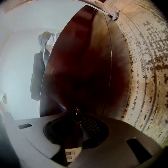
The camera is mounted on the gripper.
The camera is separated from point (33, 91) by 277 millimetres.
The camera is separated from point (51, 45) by 267 millimetres.
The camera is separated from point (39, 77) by 325 millimetres.
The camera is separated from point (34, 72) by 284 millimetres.
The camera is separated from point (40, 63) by 329 millimetres.
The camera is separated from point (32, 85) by 272 millimetres.
